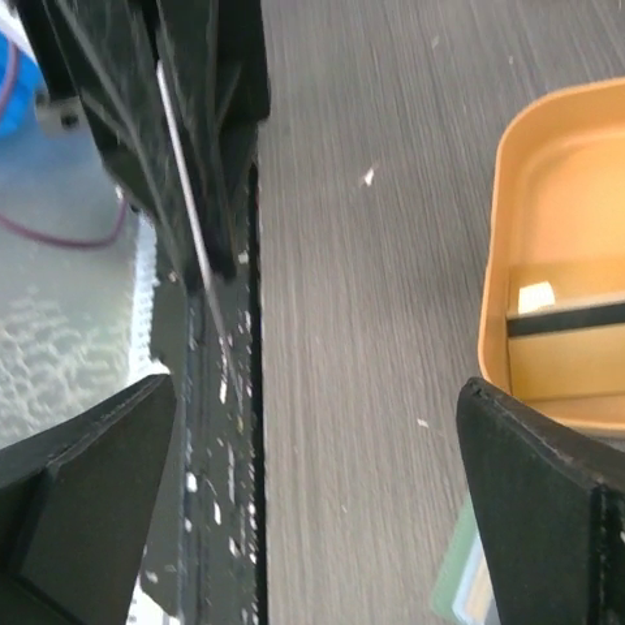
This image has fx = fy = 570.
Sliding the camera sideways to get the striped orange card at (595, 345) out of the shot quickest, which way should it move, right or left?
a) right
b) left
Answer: b)
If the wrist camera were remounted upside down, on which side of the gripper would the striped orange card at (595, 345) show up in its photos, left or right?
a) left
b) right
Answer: a)
